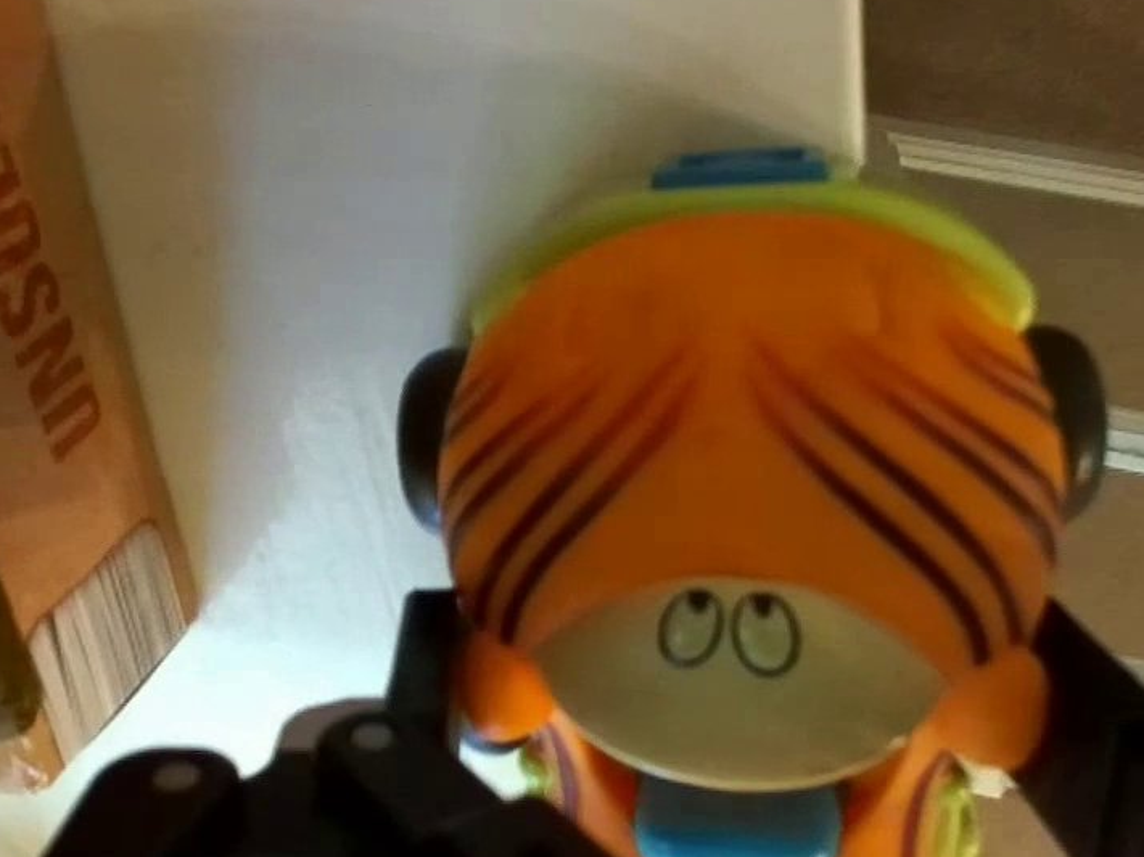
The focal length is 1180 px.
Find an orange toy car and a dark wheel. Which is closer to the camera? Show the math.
Orange toy car: at (753, 439), depth ≈ 13.4 cm
Dark wheel: at (432, 378), depth ≈ 17.4 cm
Comparison: 13.4 < 17.4
Answer: orange toy car
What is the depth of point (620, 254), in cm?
14.6
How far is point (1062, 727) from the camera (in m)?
0.14
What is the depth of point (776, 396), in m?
0.13
